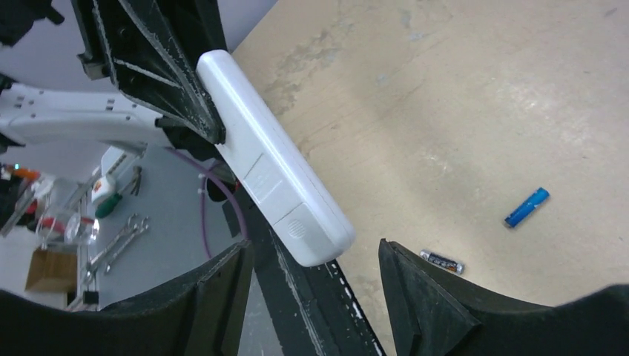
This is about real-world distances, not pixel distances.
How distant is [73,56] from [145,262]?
0.398m

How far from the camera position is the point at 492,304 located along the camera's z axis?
0.217ft

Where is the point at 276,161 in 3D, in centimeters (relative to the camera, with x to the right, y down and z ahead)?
(-2.3, -1.1, 16.9)

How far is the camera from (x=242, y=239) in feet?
1.553

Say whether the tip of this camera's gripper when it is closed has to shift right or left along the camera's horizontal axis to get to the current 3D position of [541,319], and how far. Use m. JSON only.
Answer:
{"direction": "right", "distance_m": 0.032}

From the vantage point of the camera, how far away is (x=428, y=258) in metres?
0.319

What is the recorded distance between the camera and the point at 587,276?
25.5 centimetres

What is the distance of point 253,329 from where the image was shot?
0.416 m

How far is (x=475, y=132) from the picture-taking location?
339 millimetres

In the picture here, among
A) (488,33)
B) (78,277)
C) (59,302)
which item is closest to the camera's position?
(488,33)

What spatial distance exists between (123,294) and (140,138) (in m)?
0.359

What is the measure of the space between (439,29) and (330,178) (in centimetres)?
23.3

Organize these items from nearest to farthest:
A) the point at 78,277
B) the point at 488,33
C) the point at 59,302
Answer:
the point at 488,33 < the point at 78,277 < the point at 59,302

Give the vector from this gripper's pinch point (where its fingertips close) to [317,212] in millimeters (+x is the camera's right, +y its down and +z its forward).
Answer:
(0, -11, 18)

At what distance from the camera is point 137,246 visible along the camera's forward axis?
0.634 metres

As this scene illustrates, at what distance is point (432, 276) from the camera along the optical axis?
92mm

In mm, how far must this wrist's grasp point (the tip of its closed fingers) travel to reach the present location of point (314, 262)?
47

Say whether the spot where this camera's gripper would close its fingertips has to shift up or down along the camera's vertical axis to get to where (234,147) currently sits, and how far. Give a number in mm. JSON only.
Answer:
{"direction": "up", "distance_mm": 47}

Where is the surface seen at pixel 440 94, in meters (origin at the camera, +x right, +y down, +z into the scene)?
(0.140, -0.103, 0.375)

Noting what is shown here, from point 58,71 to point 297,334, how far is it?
63.8 centimetres

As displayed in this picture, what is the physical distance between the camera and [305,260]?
0.194 meters

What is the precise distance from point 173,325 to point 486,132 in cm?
34.5

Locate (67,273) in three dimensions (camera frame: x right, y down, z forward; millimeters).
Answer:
(-1642, 588, 2060)

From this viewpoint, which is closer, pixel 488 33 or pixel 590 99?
pixel 590 99

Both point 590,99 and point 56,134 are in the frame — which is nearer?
point 590,99

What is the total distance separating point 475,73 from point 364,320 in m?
0.298

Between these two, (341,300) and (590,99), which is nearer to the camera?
(590,99)
